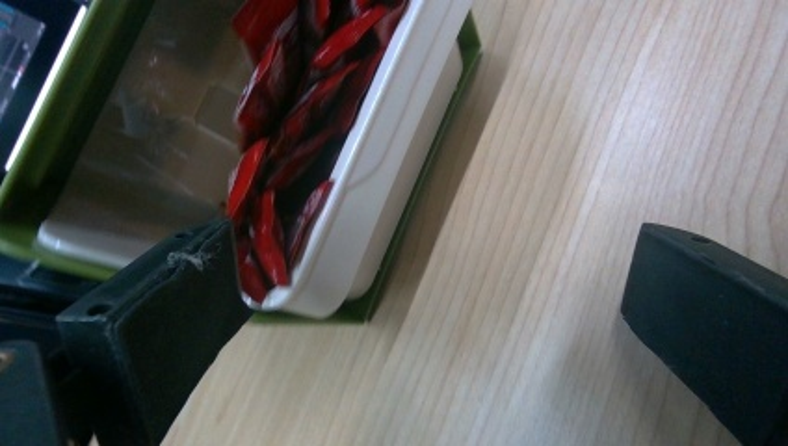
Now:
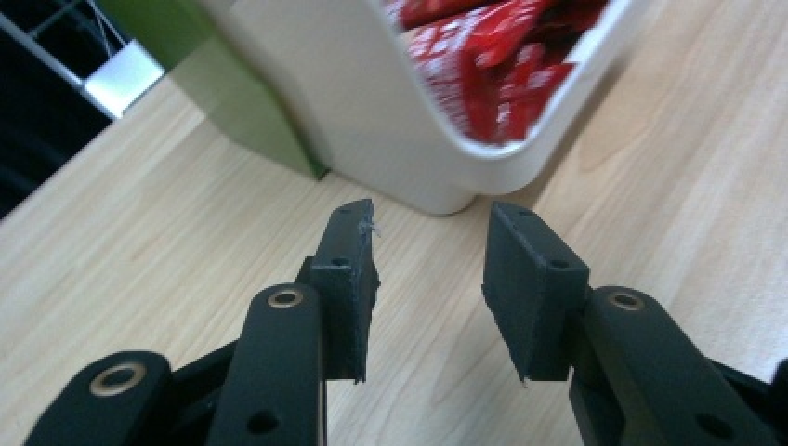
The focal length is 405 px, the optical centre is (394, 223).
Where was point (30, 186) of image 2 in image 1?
hidden
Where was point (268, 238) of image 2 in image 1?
[331, 411]
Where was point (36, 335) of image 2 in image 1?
out of view
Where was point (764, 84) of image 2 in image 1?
out of view
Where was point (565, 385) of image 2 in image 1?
out of view
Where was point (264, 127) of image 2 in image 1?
hidden
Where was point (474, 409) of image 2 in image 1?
out of view
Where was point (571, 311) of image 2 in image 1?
on the gripper
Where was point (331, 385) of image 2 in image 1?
out of view
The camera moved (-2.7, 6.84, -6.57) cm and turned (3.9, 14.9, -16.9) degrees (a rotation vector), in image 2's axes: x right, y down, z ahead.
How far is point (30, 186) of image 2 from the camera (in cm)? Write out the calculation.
Match in image 1: hidden, so can't triangulate
Depth by eye ≈ 161.0 cm
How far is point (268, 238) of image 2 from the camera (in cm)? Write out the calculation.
Match in image 1: (331, 411)
Lens distortion: small
Without the rotation = (331, 411) rotated by (-3.9, -14.9, 16.9) degrees = (147, 419)
Disparity in y = 419 - 238 = 181 px
Pixels from centre = 419 - 223 = 196 px
Depth = (focal length · move down - pixels from centre · move ahead) / disparity = (405 · 6.84 - 196 · (-6.57)) / 181 = (2770.2 - (-1287.72)) / 181 = 4057.92 / 181 = 22.4 cm
